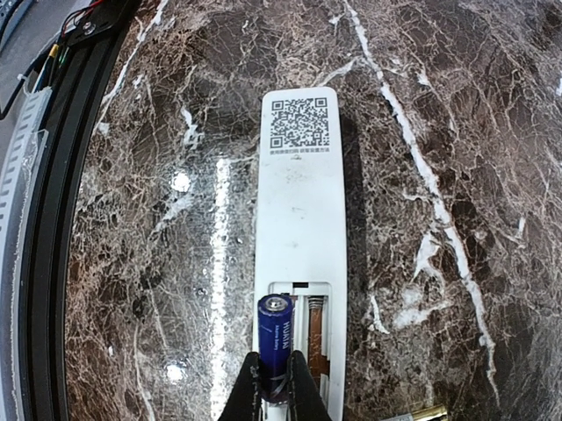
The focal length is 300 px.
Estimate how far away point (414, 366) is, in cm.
10.9
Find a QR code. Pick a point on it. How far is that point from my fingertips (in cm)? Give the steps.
Where the fingertips would meet: at (274, 364), depth ≈ 9.4 cm
QR code: at (299, 124), depth ≈ 12.7 cm
Ahead = object depth - fingertip depth = 12.7 - 9.4 = 3.3 cm
Right of the fingertips ≈ 1.1 cm
Down from the fingertips ≈ -8.9 cm
Distance = √(ahead² + right² + down²) = √(3.3² + 1.1² + (-8.9)²) = 9.6 cm
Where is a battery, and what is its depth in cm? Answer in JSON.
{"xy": [276, 306], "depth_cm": 8.0}
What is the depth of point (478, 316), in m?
0.108
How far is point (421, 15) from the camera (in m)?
0.157
